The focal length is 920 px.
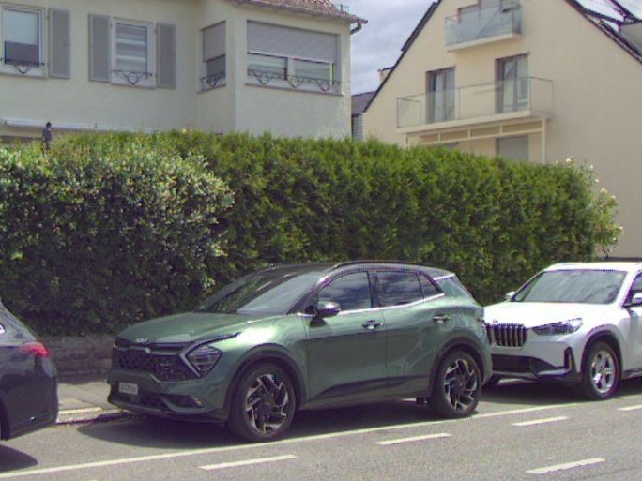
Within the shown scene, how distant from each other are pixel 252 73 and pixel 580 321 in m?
12.2

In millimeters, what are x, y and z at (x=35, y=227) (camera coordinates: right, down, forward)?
(-3472, -159, 10901)

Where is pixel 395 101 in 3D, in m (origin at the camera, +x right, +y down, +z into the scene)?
(2.73, -5.22, 37.88)

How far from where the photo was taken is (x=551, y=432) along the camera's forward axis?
360 inches

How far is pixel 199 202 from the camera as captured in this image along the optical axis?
1270 centimetres

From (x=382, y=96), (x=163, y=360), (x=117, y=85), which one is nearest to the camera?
(x=163, y=360)

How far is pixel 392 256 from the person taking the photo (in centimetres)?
1557

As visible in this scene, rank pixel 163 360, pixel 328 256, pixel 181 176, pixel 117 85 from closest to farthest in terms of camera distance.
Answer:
pixel 163 360, pixel 181 176, pixel 328 256, pixel 117 85

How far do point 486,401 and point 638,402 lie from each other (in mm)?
1669

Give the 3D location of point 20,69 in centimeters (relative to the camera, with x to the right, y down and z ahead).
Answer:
(-659, -367, 1960)

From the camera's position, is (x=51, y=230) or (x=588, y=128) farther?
(x=588, y=128)

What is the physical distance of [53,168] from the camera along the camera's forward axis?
1097cm

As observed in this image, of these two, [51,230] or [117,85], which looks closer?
[51,230]

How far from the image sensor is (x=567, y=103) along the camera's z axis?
33618 mm

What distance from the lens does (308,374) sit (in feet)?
29.8

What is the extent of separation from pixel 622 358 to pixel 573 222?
281 inches

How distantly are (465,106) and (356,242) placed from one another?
72.3 ft

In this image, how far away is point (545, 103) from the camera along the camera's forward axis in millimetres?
34025

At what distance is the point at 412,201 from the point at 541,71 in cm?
1984

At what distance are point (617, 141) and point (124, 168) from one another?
24182mm

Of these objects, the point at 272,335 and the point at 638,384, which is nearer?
the point at 272,335

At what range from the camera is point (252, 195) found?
1372cm

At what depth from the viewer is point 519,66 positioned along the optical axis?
34751mm
